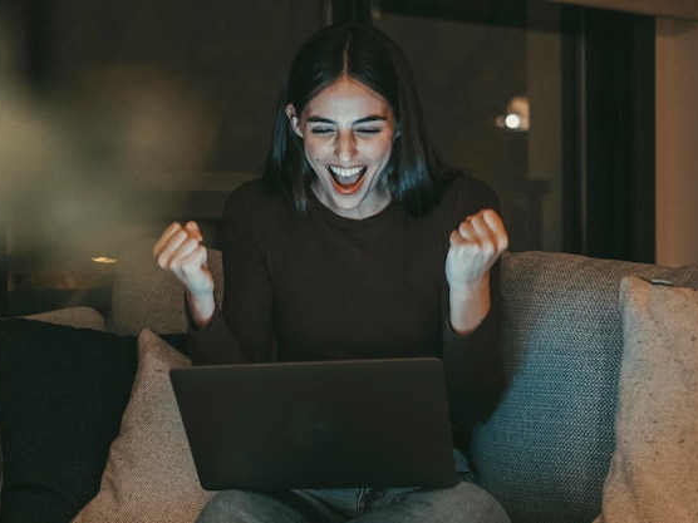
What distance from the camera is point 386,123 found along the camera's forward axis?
66.4 inches

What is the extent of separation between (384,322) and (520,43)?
1874mm

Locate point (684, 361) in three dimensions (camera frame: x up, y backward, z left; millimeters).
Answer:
(-139, -1466, -464)

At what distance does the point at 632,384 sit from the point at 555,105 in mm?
2011

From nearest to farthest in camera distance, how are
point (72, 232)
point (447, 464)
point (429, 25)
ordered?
point (447, 464) < point (72, 232) < point (429, 25)

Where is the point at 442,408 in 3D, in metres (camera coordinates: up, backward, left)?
(-0.18, -1.29, -0.11)

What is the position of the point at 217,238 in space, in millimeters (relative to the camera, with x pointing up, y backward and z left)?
(61, -2872, 353)

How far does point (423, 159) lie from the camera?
1.73m

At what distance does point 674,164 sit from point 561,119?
0.38 meters

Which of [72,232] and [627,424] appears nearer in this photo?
[627,424]

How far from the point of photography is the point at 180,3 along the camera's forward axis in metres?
2.80

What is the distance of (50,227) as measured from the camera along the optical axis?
2647mm

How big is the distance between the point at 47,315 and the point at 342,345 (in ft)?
2.13

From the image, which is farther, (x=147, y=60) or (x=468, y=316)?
(x=147, y=60)

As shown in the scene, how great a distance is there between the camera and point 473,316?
1539 mm

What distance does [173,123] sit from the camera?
2.81m

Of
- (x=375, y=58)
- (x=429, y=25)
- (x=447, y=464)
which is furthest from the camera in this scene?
(x=429, y=25)

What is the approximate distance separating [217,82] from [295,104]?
1.18m

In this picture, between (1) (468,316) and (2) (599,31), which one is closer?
(1) (468,316)

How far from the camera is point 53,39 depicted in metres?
2.63

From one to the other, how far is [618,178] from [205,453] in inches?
88.7

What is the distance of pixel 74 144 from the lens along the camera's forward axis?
267 centimetres

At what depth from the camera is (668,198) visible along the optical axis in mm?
3320
